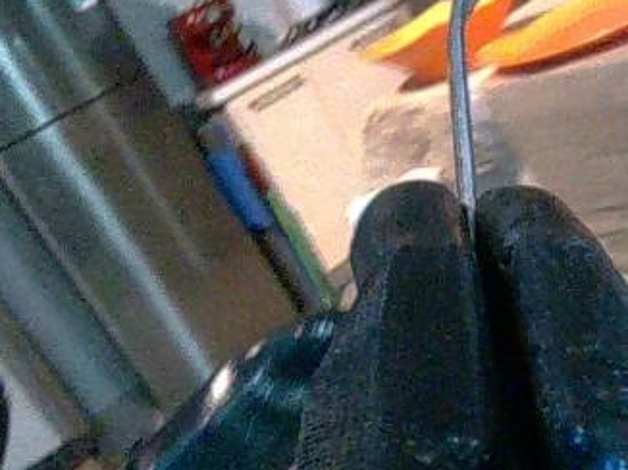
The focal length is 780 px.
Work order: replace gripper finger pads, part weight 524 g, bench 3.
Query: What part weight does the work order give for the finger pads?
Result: The work order gives a part weight of 524 g.
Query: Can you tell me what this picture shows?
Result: It is a blurry, tilted close-up of two dark gripper fingers with a thin metal rod between them, with orange objects on a surface, a pale panel and shiny metallic surfaces behind.
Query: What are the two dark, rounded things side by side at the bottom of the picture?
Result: They look like the fingers of the gripper.
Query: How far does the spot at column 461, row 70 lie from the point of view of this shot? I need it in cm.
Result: 11.5 centimeters
